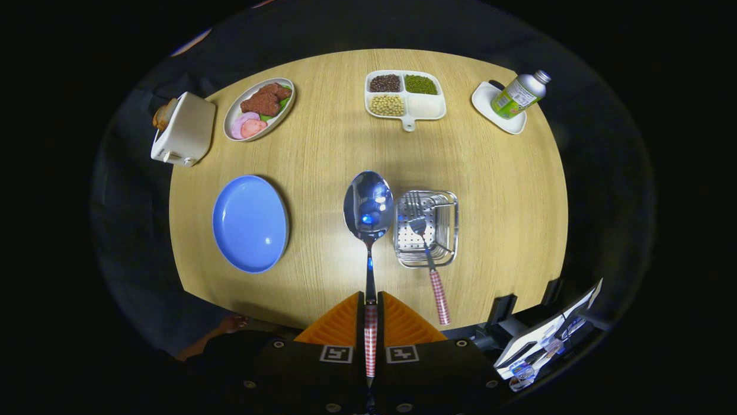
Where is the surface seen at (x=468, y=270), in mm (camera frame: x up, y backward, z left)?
(-127, -299, -180)

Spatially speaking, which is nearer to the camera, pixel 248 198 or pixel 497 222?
pixel 497 222

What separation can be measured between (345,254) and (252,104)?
1.452ft

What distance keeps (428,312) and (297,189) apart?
35.7cm

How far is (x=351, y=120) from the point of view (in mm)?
336

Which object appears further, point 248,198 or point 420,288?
point 248,198

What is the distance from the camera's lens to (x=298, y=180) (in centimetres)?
33.7

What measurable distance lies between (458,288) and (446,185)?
0.215 meters

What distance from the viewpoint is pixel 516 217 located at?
0.293 meters

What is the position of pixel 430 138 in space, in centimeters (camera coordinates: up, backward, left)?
(14.4, -31.9, -11.1)

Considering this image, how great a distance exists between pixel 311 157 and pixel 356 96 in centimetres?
17.6

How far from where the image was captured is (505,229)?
0.294 meters

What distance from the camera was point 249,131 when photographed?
0.341m

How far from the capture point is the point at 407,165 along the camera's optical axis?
32.0 centimetres

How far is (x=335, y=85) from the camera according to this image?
0.347 metres

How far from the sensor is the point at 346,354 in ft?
0.186

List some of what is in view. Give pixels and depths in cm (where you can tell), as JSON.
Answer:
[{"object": "fork", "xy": [429, 256]}, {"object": "table", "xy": [510, 192], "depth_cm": 29.7}, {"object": "spoon", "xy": [368, 205]}, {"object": "wire cutlery holder", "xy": [431, 230]}, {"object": "blue plate", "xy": [249, 224], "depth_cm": 33.6}]
